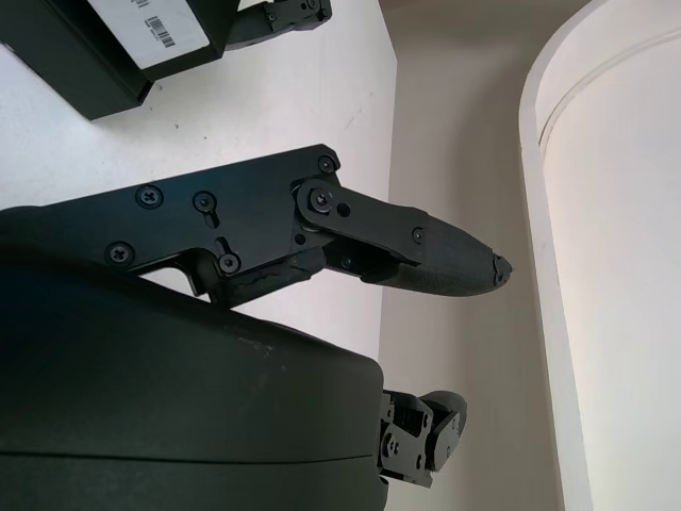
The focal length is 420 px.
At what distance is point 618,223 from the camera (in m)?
0.727

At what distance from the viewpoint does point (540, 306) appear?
2.024ft

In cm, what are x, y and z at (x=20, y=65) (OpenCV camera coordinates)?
(-15.6, -9.1, 19.7)

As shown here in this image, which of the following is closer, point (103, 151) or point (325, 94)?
point (103, 151)

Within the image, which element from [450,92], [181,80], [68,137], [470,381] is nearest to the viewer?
[68,137]

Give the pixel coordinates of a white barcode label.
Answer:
(149, 23)

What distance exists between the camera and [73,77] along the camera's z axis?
7.90 inches

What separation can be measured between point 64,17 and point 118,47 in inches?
0.98

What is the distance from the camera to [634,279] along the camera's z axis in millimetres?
684

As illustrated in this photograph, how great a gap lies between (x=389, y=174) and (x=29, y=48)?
2.500ft

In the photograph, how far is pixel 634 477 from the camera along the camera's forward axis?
0.587 m

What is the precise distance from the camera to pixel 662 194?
72.4cm

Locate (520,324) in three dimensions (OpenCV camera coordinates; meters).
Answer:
(0.289, 0.114, 0.703)

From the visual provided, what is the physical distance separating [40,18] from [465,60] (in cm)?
97.5

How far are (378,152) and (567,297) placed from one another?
16.28 inches

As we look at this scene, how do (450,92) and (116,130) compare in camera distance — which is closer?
(116,130)

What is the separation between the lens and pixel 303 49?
48.5cm

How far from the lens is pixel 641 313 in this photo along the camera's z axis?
0.662 metres
